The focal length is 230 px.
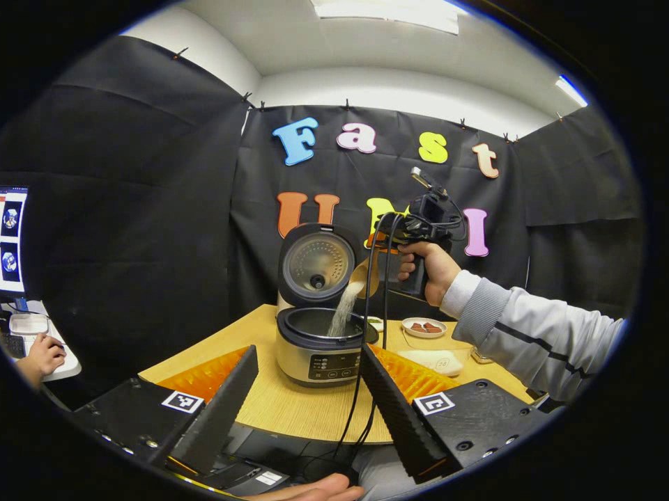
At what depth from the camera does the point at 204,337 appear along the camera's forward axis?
2.988ft

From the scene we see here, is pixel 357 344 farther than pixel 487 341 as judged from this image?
Yes

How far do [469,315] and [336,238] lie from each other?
0.40m

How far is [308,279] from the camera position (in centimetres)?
60.0

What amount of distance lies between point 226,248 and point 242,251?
8.4cm

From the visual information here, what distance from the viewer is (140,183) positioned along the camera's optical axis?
570 mm

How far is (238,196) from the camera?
104.9 cm

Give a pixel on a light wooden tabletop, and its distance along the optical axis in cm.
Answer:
(290, 403), 32.2 cm

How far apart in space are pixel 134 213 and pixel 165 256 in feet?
0.82

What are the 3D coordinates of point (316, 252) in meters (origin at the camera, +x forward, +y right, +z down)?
(0.592, -0.049, 0.007)

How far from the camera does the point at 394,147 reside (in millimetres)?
1087

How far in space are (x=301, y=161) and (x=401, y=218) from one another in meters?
0.94

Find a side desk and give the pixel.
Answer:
(62, 362)

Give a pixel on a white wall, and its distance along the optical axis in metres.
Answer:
(388, 91), 1.127 metres

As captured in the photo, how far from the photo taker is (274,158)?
1104 mm

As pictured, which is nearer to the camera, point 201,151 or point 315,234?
point 315,234

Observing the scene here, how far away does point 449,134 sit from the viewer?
42.29 inches

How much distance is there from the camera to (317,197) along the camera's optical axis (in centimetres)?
108.6

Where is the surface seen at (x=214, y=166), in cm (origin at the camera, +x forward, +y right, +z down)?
(90.8, -58.2, -47.5)

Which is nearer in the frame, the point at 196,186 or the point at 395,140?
the point at 196,186
